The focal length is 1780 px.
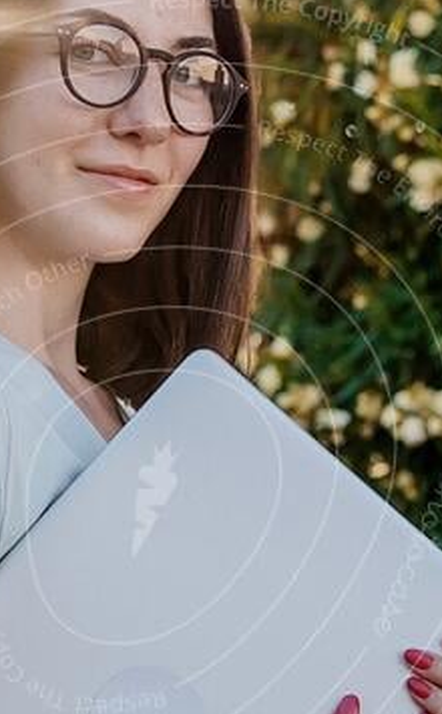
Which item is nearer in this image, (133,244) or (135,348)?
(133,244)

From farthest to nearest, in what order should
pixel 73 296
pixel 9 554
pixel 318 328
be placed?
pixel 318 328 > pixel 73 296 > pixel 9 554

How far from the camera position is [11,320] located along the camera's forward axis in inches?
48.5

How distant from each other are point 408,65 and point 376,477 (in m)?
0.70

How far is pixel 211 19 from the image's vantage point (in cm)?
136

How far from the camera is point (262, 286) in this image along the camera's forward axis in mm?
3119

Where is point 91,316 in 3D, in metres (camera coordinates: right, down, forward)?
(-0.11, -0.03, 1.53)

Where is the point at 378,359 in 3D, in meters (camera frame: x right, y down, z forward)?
(0.26, 0.00, 3.02)

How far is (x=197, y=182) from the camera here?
4.89 ft

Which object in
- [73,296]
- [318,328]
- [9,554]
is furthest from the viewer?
[318,328]

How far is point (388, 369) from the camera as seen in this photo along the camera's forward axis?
3080mm

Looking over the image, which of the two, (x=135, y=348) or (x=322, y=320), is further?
(x=322, y=320)

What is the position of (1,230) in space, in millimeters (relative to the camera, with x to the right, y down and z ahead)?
(-151, -86, 1228)

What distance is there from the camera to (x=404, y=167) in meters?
3.06

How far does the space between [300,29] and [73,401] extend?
76.0 inches

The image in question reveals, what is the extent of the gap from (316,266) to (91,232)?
196 centimetres

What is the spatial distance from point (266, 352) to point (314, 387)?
10 cm

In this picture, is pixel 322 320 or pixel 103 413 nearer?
pixel 103 413

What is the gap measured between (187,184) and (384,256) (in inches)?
64.7

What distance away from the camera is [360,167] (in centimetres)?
306

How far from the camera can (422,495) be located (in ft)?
10.3

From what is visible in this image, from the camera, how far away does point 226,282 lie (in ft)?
5.03

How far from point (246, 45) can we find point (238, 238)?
0.56 ft
